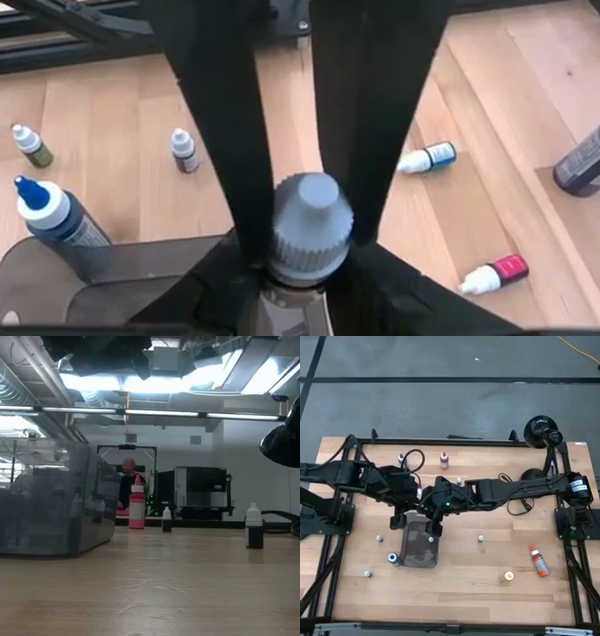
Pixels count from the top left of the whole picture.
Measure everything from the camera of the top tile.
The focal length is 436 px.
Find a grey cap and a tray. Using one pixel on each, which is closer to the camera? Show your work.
Grey cap: pixel (309, 212), depth ~ 7.2 cm
Tray: pixel (86, 272), depth ~ 31.7 cm
Depths: 7.2 < 31.7
Answer: grey cap
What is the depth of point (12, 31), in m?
0.461
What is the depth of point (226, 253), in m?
0.086
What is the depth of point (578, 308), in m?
0.305
